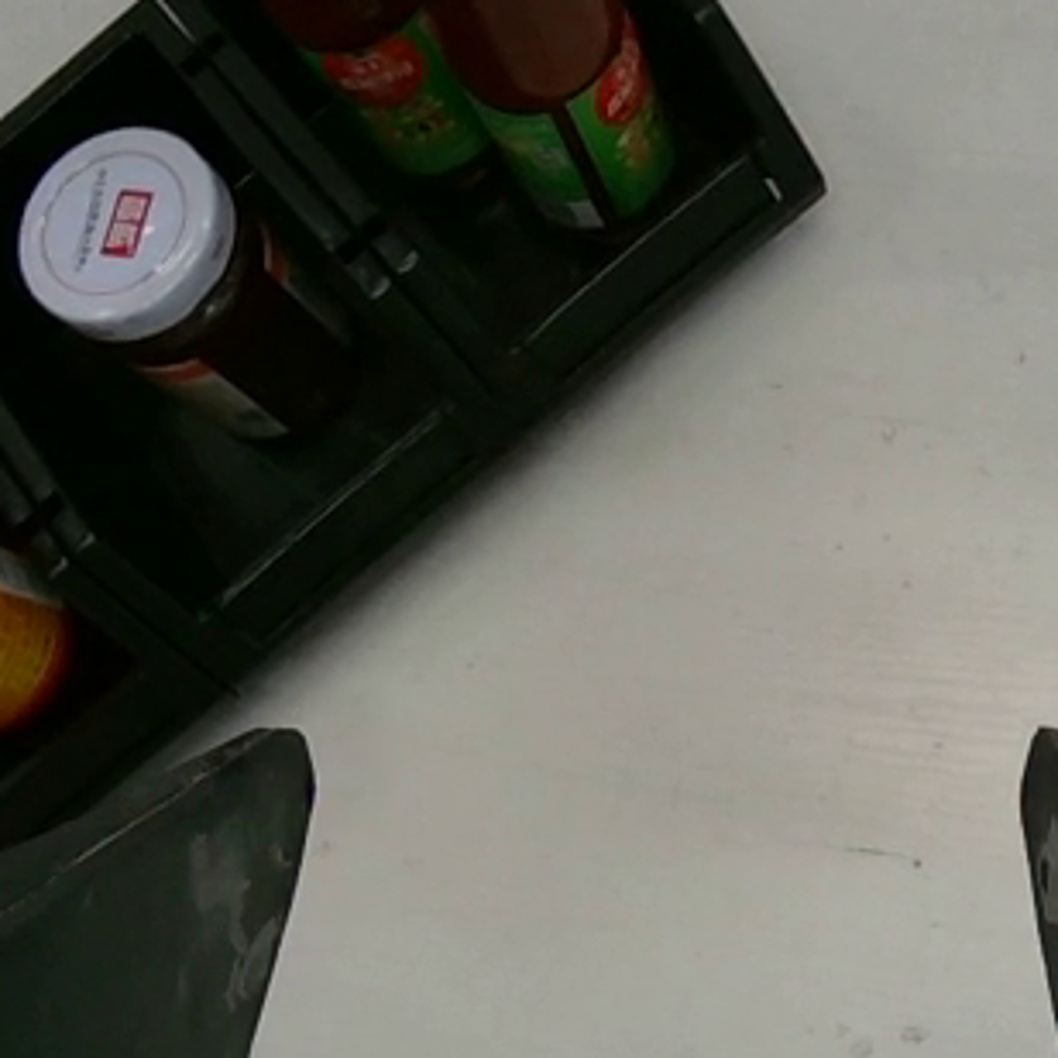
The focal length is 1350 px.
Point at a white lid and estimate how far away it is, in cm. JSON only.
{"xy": [125, 242], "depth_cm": 37.3}
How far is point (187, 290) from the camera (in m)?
0.373
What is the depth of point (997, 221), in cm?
43.2
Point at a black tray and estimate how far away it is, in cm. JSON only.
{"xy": [599, 290], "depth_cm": 40.4}
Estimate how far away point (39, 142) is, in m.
0.423
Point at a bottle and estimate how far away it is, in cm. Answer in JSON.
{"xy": [530, 1], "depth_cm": 34.1}
